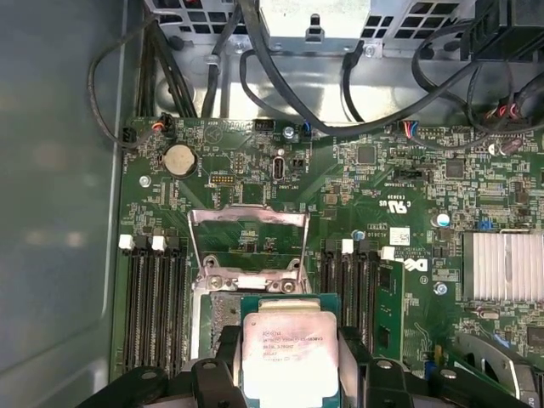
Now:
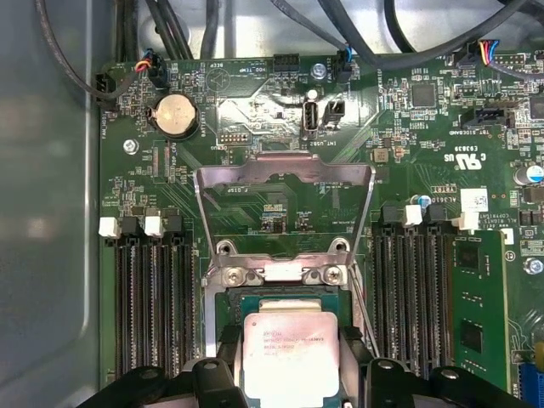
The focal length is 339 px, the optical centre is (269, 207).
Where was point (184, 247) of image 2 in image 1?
[180, 259]
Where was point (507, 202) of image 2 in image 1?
[425, 239]
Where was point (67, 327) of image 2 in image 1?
[92, 313]
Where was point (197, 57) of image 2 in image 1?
[199, 112]
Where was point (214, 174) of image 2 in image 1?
[202, 214]
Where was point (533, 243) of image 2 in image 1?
[441, 271]
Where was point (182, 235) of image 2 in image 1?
[179, 251]
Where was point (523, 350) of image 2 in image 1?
[428, 351]
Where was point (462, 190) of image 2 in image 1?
[391, 228]
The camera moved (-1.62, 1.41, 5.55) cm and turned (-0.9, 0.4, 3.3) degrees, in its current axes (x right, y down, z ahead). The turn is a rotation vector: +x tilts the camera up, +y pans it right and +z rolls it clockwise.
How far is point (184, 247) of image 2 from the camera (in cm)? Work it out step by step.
Match in image 1: (180, 259)
Lens distortion: small
Corrected for the turn = (180, 259) rotated by (0.9, -0.4, -3.3) degrees = (181, 259)
Shift in y = 259 - 247 = 12 px
Pixels from centre = 259 - 207 = 52 px
Depth = (focal length * move down - pixels from centre * move ahead) / shift = (339 * 1.41 - 52 * 5.55) / 12 = (477.99 - 288.6) / 12 = 189.39 / 12 = 15.8 cm
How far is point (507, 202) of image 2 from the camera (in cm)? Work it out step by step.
Match in image 1: (425, 239)
Lens distortion: small
Corrected for the turn = (425, 239) rotated by (0.9, -0.4, -3.3) degrees = (423, 225)
Shift in x = 423 - 507 = -84 px
Pixels from centre = 423 - 269 = 154 px
Depth = (focal length * move right - pixels from centre * move ahead) / shift = (339 * (-1.62) - 154 * 5.55) / (-84) = (-549.18 - 854.7) / (-84) = -1403.88 / (-84) = 16.7 cm
